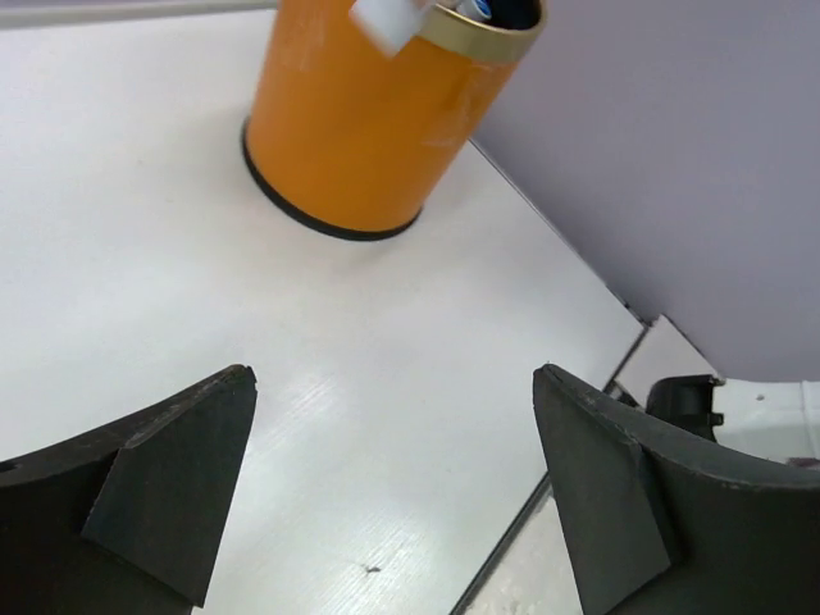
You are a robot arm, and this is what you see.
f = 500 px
[request] Is the gripper more to the left than the bin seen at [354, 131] is? Write 1 for yes and 0 for no.
[reply] 0
[request] Tool tip moves 6.2 inches along its heading. Still short of the bin afterwards? Write 1 for yes and 0 for no.
[reply] 1
